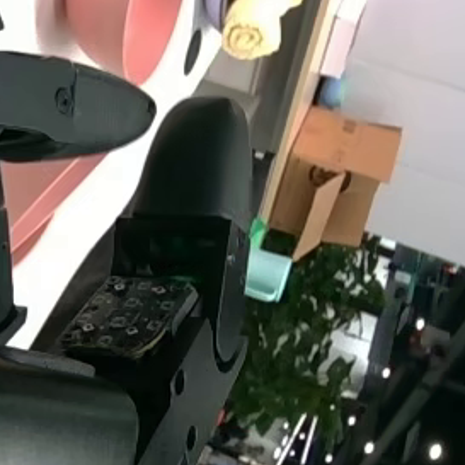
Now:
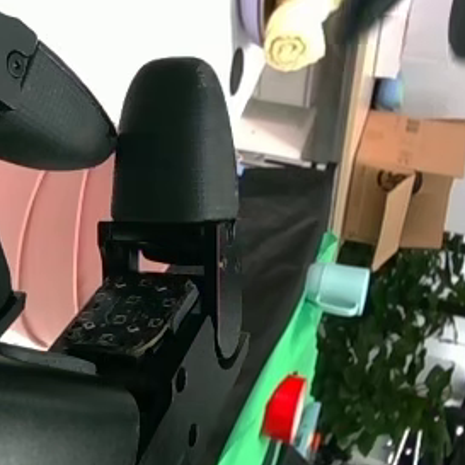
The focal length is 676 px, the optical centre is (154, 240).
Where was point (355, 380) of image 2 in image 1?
[262, 363]
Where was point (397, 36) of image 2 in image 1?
[347, 38]
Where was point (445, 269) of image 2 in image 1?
[360, 268]
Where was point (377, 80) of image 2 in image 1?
[321, 78]
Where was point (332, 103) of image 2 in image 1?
[277, 93]
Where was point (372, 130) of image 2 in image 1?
[311, 125]
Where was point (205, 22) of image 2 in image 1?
hidden
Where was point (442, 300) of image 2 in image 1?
[352, 296]
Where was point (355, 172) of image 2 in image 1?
[289, 164]
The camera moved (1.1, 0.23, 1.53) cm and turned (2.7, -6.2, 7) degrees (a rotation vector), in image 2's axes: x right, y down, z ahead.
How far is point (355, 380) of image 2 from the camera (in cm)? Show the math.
In image 1: (262, 363)
Lens distortion: small
Corrected for the turn = (262, 363) rotated by (-2.7, 6.2, -7) degrees = (357, 380)
Parallax in x = 357 - 355 = 2 px, too small to triangulate
Depth ~ 335.6 cm
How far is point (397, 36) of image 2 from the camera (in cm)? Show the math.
In image 1: (347, 38)
Lens distortion: small
Corrected for the turn = (347, 38) rotated by (-2.7, 6.2, -7) degrees = (400, 39)
Parallax in x = 400 - 397 = 3 px, too small to triangulate
Depth ~ 163.5 cm
